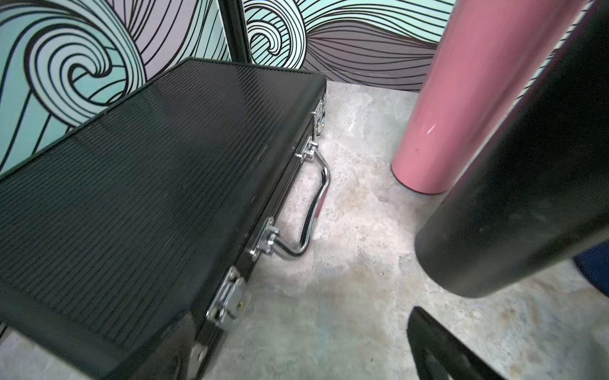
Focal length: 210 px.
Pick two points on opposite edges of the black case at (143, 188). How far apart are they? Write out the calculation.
True size ≈ 30.2 cm
Edges: (61, 357), (206, 60)
Size in pixels = √((206 - 61)² + (357 - 60)²) = 331 px
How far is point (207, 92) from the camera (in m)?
0.238
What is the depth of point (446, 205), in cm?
14.6
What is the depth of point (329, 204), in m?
0.221
